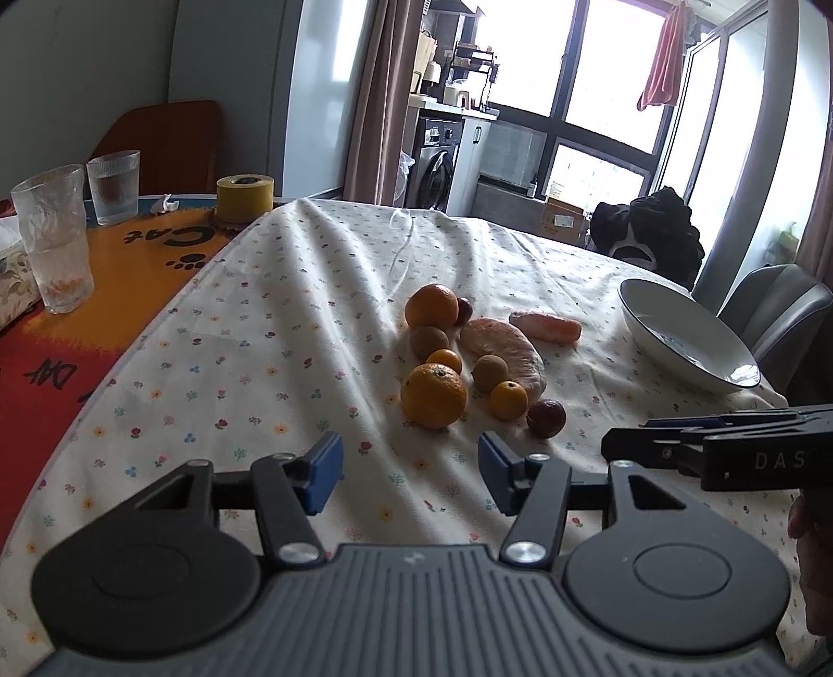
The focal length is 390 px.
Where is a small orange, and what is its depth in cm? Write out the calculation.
Position in the image: (432, 396)
Edge pixels: (400, 396), (466, 396)
Size in pixels = 466 - 400 = 66 px
True size: about 3.9 cm
Distance from the camera = focal length * true size / size in pixels = 390 * 3.9 / 66 = 23.0 cm
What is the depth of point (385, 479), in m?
0.19
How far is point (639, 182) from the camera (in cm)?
235.5
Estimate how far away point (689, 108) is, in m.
1.64
